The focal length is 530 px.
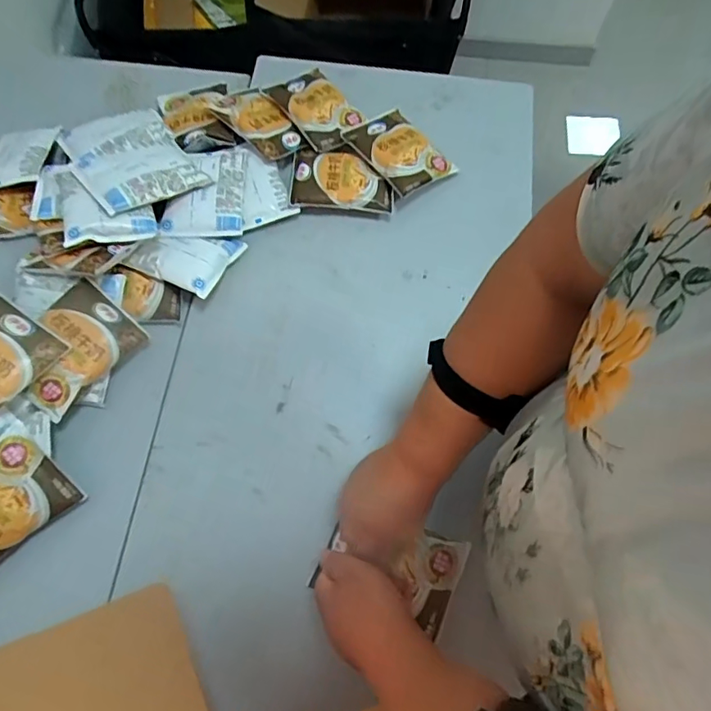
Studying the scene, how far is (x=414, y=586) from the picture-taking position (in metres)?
0.49

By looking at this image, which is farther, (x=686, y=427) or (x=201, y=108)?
(x=201, y=108)

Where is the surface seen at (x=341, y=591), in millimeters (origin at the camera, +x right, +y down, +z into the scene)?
(-11, 196, 437)

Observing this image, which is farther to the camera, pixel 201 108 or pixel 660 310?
pixel 201 108

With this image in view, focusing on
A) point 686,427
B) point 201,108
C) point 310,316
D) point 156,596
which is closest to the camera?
point 686,427

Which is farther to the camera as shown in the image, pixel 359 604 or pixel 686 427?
pixel 359 604

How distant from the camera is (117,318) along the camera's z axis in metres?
0.58

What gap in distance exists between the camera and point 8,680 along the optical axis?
1.245ft

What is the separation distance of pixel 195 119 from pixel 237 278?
24.6 cm

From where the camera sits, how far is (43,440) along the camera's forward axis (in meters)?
0.54

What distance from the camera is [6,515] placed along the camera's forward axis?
1.648 feet

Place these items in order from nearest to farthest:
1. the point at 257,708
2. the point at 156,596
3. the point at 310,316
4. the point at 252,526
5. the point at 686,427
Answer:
the point at 686,427 < the point at 156,596 < the point at 257,708 < the point at 252,526 < the point at 310,316

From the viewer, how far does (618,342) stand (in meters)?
0.25

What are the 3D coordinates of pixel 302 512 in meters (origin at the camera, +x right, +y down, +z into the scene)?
(-0.056, 0.166, 0.559)

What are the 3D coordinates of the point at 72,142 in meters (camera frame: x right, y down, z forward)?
(-0.366, -0.275, 0.682)

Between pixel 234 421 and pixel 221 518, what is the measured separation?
10.2 cm

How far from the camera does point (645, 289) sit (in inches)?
9.33

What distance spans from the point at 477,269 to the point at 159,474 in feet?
1.52

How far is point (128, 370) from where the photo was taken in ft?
1.96

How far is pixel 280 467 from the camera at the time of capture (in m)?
0.57

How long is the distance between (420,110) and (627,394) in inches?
27.00

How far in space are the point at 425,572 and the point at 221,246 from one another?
428 millimetres

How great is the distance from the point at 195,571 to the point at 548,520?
0.37m
